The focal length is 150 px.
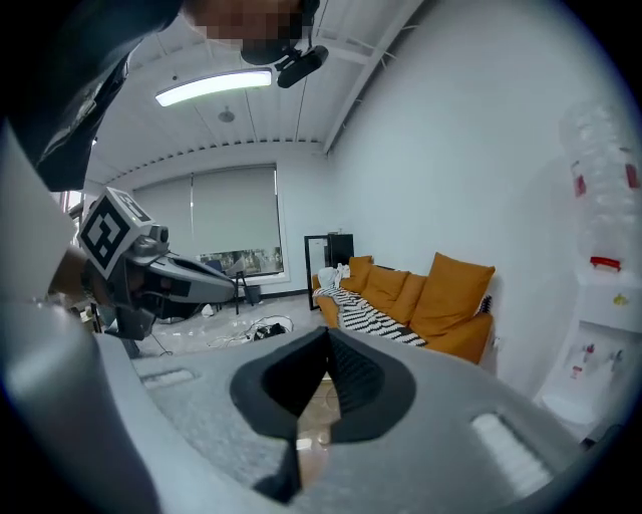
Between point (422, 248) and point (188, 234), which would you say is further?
point (188, 234)

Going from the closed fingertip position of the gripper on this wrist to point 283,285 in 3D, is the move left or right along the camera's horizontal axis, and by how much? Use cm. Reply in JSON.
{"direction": "left", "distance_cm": 83.8}

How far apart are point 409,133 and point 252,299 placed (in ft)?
10.235

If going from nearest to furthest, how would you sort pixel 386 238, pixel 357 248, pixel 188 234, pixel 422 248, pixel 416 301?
pixel 416 301
pixel 422 248
pixel 386 238
pixel 357 248
pixel 188 234

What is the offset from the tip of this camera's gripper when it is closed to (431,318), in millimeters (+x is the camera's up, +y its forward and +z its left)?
(-339, 644, -635)

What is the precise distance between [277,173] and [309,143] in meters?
0.934

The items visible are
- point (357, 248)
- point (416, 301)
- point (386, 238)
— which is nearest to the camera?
point (416, 301)

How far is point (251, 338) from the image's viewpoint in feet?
4.959

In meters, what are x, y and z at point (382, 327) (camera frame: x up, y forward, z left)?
(-0.510, 0.934, -0.385)

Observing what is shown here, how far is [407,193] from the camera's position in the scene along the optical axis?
3.806 ft

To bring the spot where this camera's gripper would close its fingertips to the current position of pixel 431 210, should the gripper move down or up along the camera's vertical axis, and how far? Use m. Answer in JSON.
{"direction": "up", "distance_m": 0.364}

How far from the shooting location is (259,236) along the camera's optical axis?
9.382ft

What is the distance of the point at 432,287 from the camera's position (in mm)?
840

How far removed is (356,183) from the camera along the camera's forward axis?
6.544 feet

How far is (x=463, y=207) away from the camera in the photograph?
0.707m

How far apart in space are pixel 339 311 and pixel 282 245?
6.309ft

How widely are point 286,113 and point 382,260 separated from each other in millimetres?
2576

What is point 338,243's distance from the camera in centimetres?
227.7

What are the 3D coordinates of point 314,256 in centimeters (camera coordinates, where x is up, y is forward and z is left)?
(-5.0, 216.3, 16.9)

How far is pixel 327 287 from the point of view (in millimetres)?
1960

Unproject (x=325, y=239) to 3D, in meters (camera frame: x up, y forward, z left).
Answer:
(0.202, 2.237, 0.010)

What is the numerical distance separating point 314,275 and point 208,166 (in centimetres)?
296.6

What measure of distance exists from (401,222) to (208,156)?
3545mm

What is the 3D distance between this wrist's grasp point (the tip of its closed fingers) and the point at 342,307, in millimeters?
1329

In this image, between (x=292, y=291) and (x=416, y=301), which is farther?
(x=292, y=291)

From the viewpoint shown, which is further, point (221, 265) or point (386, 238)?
point (221, 265)

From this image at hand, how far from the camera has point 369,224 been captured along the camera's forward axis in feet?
5.902
